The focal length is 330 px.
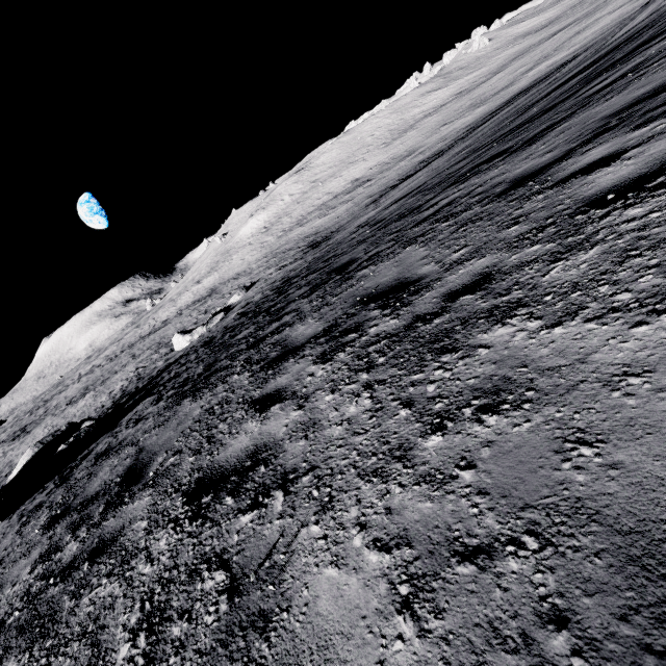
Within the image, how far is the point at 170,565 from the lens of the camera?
222cm

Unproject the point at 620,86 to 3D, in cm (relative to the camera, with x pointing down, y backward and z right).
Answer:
(-400, -541, 467)

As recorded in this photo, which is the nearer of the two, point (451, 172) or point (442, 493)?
point (442, 493)

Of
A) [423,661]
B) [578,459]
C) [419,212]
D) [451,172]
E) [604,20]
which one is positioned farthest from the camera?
[604,20]

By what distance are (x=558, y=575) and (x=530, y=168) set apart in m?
5.34

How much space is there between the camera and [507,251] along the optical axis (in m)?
2.97

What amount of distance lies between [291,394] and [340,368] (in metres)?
0.61

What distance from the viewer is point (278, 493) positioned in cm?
214

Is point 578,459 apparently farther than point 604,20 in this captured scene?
No

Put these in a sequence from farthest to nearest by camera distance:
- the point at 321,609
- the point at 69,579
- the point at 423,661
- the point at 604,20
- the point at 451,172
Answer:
the point at 604,20
the point at 451,172
the point at 69,579
the point at 321,609
the point at 423,661

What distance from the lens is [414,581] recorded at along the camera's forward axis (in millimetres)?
1205

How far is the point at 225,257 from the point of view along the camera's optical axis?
71.1m

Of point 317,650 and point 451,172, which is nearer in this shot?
point 317,650

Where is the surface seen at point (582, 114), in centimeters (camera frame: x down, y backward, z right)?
(-358, -546, 409)

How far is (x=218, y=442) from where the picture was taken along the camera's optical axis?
3516 mm

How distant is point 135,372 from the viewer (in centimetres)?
3198

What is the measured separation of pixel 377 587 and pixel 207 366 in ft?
25.3

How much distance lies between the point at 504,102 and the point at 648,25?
81.9 ft

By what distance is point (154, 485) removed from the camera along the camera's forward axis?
11.9 feet

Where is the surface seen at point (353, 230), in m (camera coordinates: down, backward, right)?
(-4.97, -16.16, 0.98)

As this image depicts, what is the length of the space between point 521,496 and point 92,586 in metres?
3.28

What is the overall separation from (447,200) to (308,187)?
65.8 metres

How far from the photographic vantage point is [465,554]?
117 centimetres
